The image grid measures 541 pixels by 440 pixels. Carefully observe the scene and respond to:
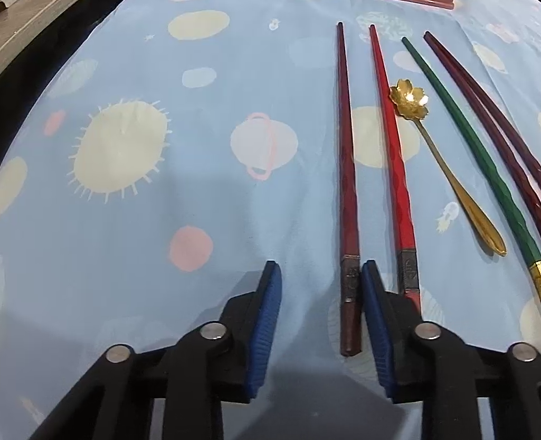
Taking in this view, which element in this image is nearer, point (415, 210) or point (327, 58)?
point (415, 210)

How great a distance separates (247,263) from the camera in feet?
0.435

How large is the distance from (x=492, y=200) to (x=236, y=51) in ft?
0.629

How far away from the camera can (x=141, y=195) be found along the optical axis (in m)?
0.150

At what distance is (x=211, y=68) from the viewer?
0.197 m

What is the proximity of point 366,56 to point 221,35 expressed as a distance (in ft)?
0.368

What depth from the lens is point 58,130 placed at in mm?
177

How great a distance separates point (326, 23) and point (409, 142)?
138 millimetres

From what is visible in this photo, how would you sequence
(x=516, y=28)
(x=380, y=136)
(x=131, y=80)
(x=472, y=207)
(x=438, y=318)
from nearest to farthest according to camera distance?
1. (x=438, y=318)
2. (x=472, y=207)
3. (x=380, y=136)
4. (x=131, y=80)
5. (x=516, y=28)

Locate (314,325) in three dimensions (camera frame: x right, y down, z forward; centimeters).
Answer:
(1.6, 4.0, 11.9)

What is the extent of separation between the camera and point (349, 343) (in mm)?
114

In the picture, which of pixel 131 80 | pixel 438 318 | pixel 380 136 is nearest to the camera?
pixel 438 318

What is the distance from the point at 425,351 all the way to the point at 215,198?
0.358 feet

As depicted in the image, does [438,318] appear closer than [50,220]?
Yes

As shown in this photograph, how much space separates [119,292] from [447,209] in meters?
0.155

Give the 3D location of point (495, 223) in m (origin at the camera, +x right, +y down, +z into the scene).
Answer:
(0.113, 0.004, 0.136)

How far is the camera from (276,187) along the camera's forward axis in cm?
15.1

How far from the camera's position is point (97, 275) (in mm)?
131

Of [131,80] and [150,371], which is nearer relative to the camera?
[150,371]

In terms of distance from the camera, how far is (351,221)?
0.139 metres

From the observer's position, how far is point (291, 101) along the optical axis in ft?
0.590

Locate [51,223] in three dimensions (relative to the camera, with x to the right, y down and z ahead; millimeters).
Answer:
(-116, 5, 144)

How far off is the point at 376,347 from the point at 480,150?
5.36 inches
